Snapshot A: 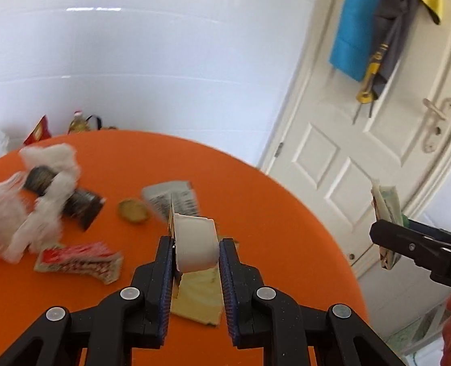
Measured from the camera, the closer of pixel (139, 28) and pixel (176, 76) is pixel (139, 28).
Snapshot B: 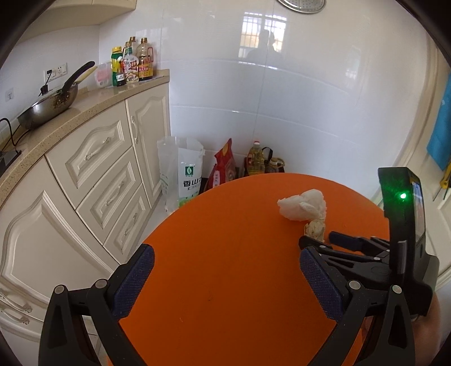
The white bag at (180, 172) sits 1.031 meters from the camera.
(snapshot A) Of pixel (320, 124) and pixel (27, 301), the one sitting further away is pixel (320, 124).
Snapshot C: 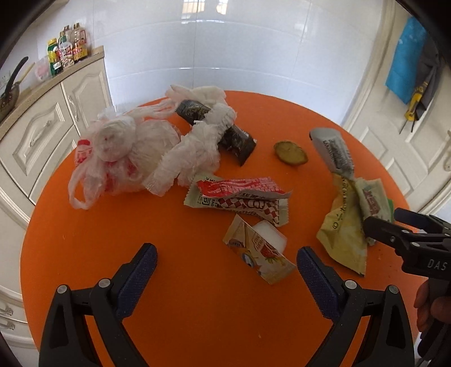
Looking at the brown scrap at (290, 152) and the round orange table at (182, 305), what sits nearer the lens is the round orange table.
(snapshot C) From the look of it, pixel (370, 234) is 0.154 meters from the camera.
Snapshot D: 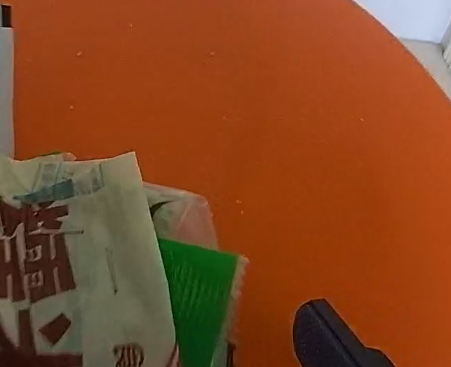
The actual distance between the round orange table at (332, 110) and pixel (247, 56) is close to 0.041 meters.
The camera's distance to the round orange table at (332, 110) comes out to 0.165 meters.
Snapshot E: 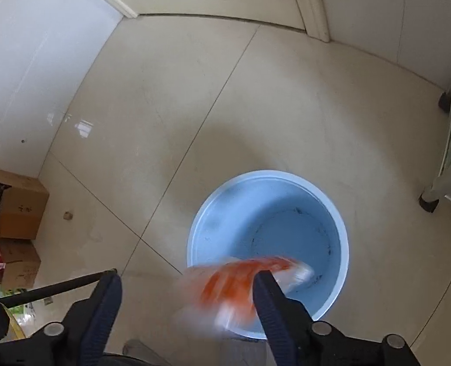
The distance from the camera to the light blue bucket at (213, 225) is 0.443 meters.
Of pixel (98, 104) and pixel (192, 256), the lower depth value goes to pixel (192, 256).
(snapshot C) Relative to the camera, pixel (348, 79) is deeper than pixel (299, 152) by 0.569 meters.
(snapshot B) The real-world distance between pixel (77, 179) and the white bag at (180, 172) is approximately 0.641 meters.
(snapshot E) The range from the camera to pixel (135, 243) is 0.748 meters.
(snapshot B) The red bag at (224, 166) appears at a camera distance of 1.043 meters.
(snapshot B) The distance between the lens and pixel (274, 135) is 1.061 meters.
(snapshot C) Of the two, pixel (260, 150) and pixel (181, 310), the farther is pixel (260, 150).
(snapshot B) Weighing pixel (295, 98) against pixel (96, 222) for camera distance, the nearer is pixel (96, 222).
